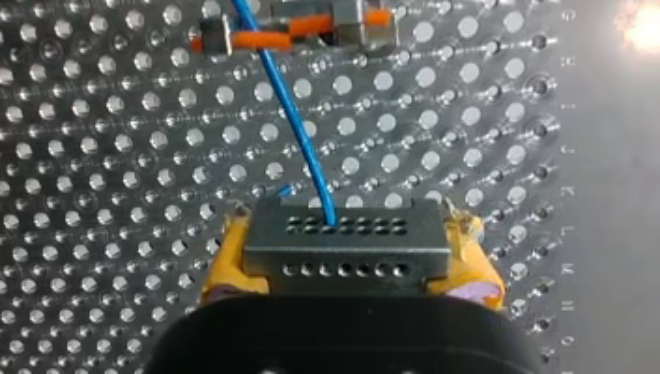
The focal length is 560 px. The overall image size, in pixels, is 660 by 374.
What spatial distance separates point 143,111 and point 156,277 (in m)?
0.10

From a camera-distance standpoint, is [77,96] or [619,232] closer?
[619,232]

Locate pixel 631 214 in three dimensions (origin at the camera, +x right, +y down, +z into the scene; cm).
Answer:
(14.5, 1.3, 26.7)

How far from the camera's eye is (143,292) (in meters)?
0.33

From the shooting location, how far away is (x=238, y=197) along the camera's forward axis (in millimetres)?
302

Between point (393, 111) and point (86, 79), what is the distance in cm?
16.2

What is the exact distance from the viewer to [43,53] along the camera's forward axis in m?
0.30

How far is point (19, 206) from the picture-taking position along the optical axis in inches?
12.90

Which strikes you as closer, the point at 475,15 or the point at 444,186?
the point at 475,15

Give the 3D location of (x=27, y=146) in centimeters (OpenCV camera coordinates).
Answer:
(-16.8, -2.2, 31.8)

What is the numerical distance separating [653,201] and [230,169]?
210 millimetres

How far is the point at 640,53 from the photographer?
249 mm

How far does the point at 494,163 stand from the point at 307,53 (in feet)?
0.35

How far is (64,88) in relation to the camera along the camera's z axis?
1.001ft

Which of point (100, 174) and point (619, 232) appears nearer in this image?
point (619, 232)

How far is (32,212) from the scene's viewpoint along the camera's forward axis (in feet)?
1.07

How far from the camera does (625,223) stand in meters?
0.27
